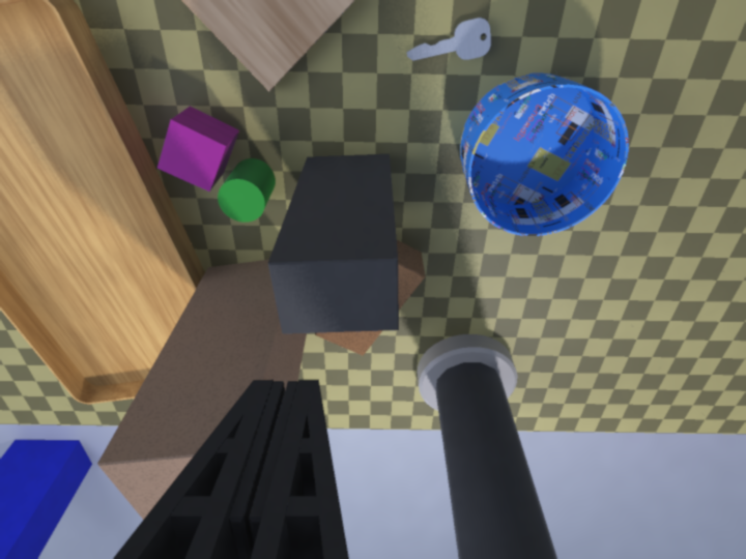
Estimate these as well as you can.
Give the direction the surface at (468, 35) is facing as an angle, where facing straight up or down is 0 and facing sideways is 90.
0 degrees.
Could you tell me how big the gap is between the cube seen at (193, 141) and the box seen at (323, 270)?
4.7 centimeters.
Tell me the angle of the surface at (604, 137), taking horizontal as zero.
87 degrees.
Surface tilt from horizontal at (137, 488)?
0 degrees.
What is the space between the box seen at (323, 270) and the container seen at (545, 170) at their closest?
4.6 centimeters.
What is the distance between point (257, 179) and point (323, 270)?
12.3 centimeters.
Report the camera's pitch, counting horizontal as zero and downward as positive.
56 degrees.
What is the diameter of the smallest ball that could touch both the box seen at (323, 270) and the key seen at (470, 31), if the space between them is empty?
6.0 centimeters.
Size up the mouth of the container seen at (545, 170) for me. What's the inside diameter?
9.0 centimeters.
